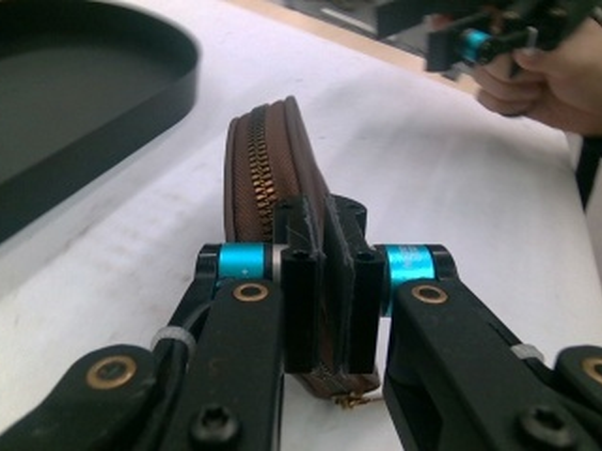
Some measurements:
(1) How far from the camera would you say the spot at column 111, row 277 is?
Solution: 17.3 cm.
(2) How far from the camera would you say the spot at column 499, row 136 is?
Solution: 37.4 cm.
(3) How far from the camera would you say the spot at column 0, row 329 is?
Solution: 14.5 cm.
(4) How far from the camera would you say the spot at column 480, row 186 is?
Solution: 30.3 cm.
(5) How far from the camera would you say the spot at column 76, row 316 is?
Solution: 15.7 cm.
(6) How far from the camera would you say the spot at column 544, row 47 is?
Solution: 24.4 cm.
